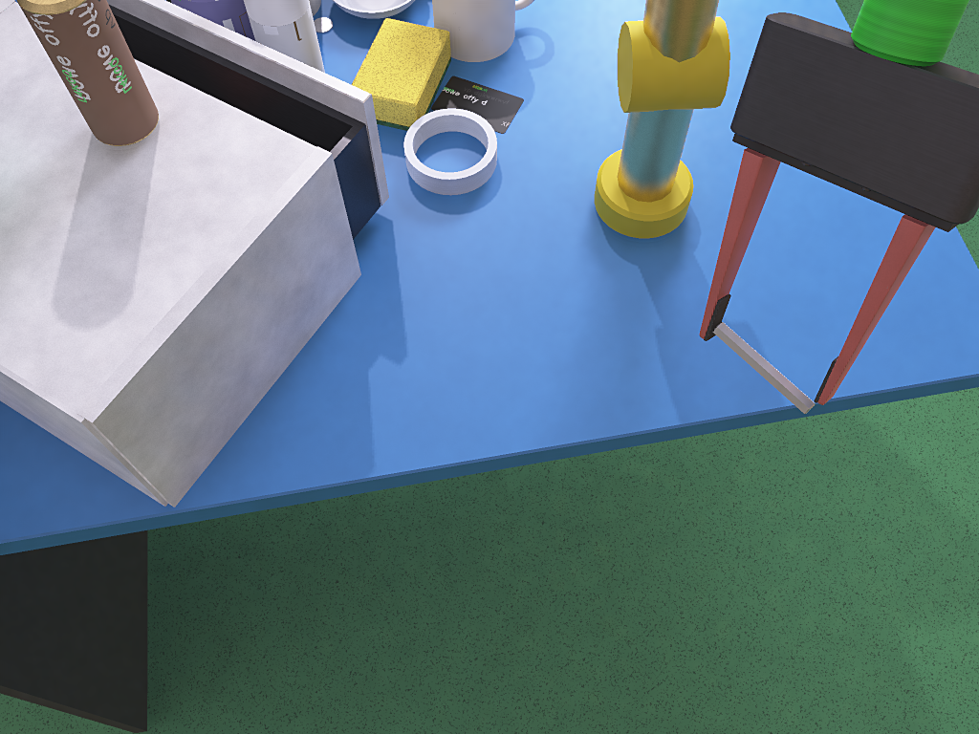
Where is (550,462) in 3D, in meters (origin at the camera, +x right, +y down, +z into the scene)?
(0.121, 0.190, 1.764)

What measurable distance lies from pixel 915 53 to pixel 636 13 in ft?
2.139

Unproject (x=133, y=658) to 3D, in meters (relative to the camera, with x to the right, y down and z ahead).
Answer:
(-0.614, 0.502, 1.526)

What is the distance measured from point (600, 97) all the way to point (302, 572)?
3.583 feet

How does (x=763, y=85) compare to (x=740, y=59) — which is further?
(x=740, y=59)

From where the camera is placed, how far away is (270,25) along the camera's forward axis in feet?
2.744

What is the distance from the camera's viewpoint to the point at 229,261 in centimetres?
64.5

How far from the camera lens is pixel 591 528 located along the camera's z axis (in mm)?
1700

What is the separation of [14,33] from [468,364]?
48.3 cm

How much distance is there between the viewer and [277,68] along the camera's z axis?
769 mm

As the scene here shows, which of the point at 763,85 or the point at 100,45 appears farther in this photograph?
the point at 100,45

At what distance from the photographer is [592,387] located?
783 millimetres

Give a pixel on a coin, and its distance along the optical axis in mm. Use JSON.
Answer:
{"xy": [323, 25], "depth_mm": 999}

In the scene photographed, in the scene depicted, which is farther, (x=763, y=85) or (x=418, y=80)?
(x=418, y=80)

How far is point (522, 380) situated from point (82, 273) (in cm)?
36.4

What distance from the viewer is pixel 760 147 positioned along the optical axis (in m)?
0.482

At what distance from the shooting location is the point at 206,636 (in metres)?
1.610

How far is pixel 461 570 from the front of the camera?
65.49 inches
